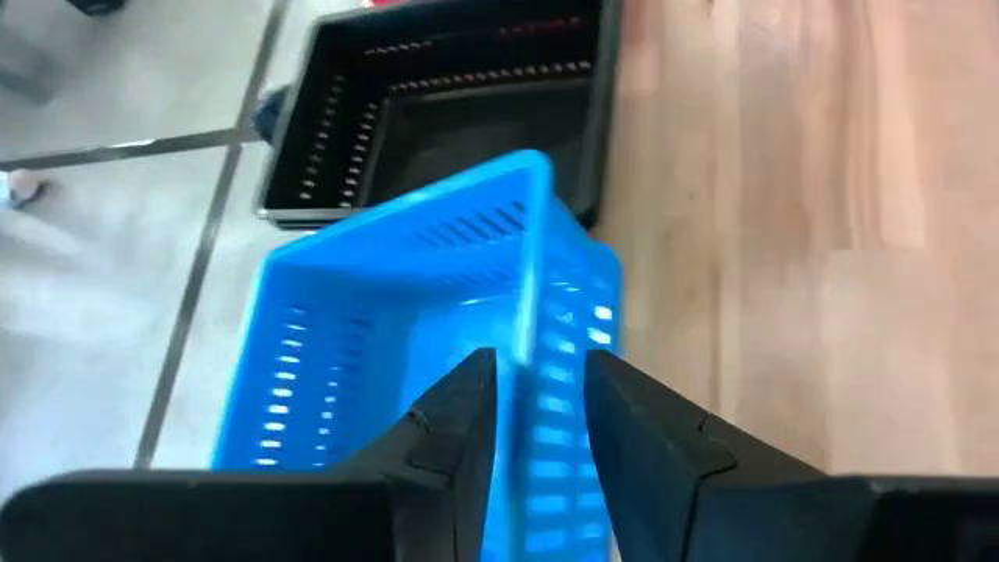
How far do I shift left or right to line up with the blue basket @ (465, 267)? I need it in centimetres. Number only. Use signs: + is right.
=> -2.6
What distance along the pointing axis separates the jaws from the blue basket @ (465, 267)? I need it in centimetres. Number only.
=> 10.4
